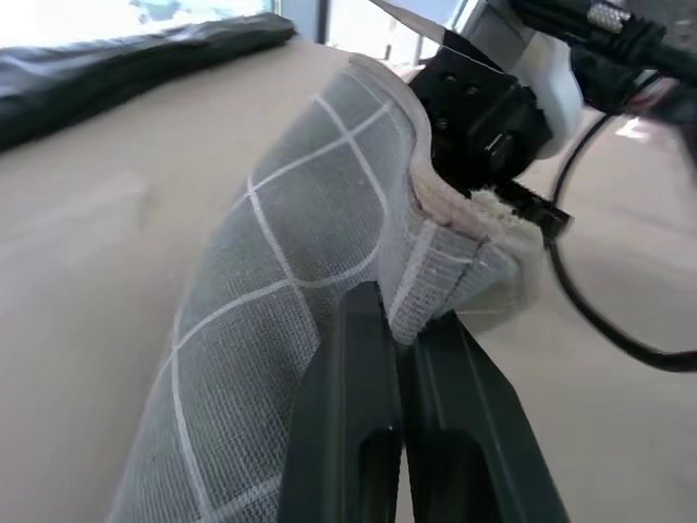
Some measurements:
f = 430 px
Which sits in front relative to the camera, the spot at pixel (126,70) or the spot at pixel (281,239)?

the spot at pixel (281,239)

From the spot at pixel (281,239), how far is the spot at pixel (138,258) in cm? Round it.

15 cm

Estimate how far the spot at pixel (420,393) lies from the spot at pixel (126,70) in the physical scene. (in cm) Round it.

48 cm

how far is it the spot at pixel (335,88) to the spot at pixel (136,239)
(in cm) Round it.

17 cm

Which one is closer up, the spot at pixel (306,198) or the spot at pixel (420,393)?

the spot at pixel (420,393)

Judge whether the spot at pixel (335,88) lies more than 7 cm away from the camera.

yep

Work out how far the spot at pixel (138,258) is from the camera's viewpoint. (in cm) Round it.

24 cm

